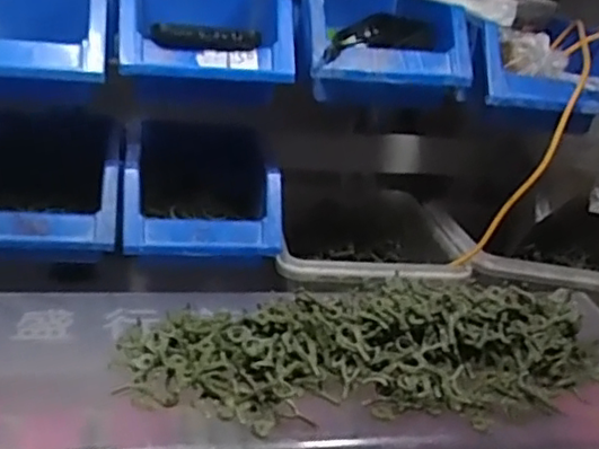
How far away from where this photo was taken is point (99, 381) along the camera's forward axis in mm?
421

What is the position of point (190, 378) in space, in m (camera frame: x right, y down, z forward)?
(-0.064, 0.090, 0.406)

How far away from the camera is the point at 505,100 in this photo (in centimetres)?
52.6

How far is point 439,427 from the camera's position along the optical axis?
0.418 metres

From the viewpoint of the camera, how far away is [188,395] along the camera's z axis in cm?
41.1

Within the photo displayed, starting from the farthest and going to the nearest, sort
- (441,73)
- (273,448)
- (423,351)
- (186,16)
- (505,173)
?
(505,173), (186,16), (441,73), (423,351), (273,448)

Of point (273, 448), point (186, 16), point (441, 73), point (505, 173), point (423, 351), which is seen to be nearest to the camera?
point (273, 448)

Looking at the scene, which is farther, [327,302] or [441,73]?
[441,73]

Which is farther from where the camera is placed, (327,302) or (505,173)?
(505,173)

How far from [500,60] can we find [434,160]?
19.4 cm

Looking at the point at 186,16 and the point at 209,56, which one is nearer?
the point at 209,56

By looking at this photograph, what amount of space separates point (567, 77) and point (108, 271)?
0.486 metres

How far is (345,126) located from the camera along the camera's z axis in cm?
72.2

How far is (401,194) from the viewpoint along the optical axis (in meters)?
0.711

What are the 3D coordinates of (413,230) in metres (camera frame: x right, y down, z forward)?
(0.114, 0.006, 0.708)

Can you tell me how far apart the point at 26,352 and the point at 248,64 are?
0.242 meters

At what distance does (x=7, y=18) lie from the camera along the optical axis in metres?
0.597

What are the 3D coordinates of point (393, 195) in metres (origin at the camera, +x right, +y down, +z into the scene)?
(0.094, -0.029, 0.710)

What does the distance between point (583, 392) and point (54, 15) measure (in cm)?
51.2

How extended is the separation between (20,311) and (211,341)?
0.465 ft

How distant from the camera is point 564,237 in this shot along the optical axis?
683mm

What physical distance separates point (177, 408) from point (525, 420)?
211 millimetres

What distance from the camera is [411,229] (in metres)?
0.709
